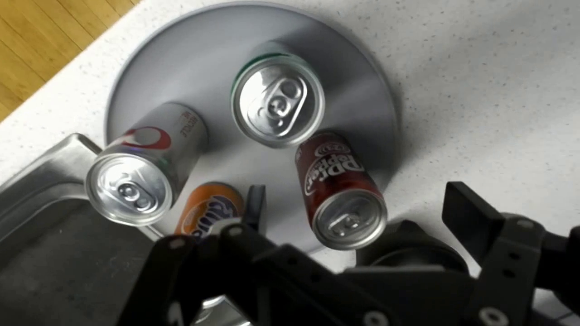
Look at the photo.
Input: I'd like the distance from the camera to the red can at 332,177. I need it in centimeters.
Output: Somewhere near 23.6 cm.
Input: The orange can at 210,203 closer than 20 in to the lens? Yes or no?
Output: yes
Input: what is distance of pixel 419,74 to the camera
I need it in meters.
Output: I'd estimate 0.297 m.
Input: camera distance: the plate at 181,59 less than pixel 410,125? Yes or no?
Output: yes
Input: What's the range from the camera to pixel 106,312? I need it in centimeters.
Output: Estimated at 59.2 cm.
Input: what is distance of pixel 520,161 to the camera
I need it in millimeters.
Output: Approximately 348 mm.
